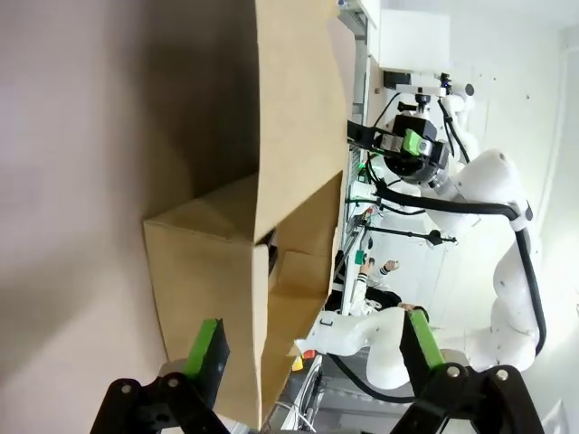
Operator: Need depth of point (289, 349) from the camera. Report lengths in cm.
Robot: Point (289, 349) sits about 34.3 cm away.
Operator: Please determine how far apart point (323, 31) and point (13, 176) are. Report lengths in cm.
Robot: Close to 26.2 cm.
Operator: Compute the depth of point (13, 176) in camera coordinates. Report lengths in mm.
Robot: Around 113 mm.
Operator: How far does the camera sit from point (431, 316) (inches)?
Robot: That's 143.1 in.
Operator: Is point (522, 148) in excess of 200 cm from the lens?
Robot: yes
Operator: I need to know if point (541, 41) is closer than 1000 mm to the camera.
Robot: no
